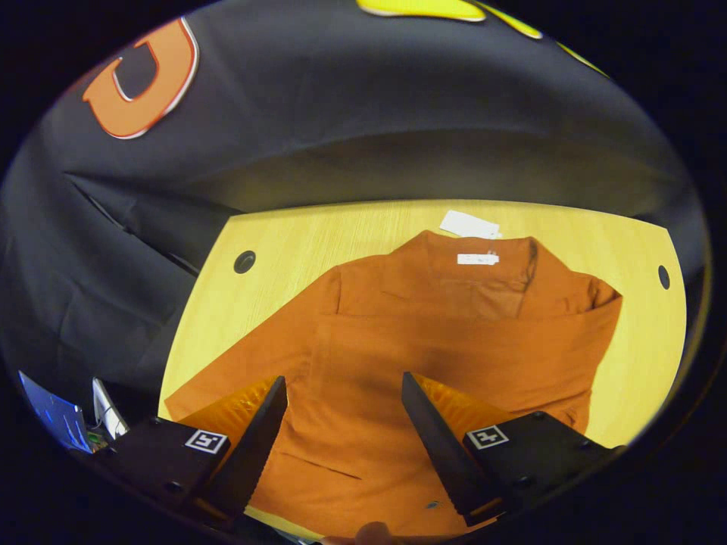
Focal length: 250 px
Question: Estimate the camera's range to the wooden desk at (312, 243). I need it in centimeters.
Answer: 41.2

Question: Guess how far the orange garment at (434, 341) is from the lens. I need it in centimeters.
Answer: 25.8

Question: What's the distance from my viewpoint to the spot at (508, 237) (centimeters)?
Answer: 31.4

Question: Is the spot at (188, 151) at less than 61 centimetres from the camera? Write 1 for yes and 0 for no.
Answer: 1

Question: How far off is the spot at (318, 192) from whoever took this picture (centimeters)?
Answer: 39.6

Question: Estimate the camera's range to the spot at (203, 246). I need it in centimeters.
Answer: 58.2

